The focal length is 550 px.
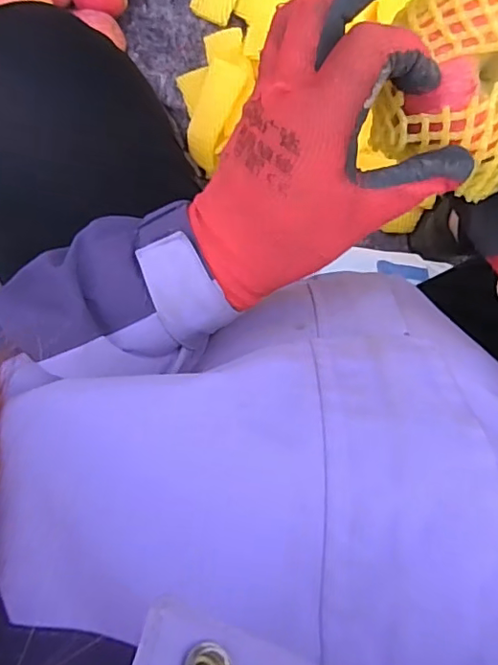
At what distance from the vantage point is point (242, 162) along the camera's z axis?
25.9cm

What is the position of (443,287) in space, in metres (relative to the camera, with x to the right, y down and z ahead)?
(0.204, -0.048, 0.552)

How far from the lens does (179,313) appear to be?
286 mm

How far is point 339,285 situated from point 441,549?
0.779 feet

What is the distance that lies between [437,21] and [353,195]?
94 millimetres

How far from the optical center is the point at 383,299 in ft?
1.198

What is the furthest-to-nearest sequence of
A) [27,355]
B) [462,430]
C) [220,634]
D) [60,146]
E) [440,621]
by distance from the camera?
[60,146] → [27,355] → [462,430] → [440,621] → [220,634]

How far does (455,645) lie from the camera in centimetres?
16.5

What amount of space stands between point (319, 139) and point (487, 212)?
0.138m

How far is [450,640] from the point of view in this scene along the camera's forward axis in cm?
16.6

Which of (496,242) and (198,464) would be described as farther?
(496,242)

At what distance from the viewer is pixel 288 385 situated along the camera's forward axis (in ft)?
0.670

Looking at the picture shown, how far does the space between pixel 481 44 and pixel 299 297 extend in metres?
0.188

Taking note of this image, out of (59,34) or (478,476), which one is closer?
(478,476)

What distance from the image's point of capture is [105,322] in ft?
0.930

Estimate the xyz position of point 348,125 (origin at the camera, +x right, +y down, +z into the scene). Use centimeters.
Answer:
(4.4, -9.2, 23.1)

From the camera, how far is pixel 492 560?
6.63 inches

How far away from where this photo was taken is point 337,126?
0.757 ft

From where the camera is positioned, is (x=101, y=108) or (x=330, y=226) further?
(x=101, y=108)

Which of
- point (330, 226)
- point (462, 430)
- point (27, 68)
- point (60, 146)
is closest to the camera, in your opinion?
point (462, 430)

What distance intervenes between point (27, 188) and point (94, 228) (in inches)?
6.95

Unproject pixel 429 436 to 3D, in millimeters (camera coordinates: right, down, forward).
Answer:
(62, 34, 185)

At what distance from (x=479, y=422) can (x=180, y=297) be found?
154mm
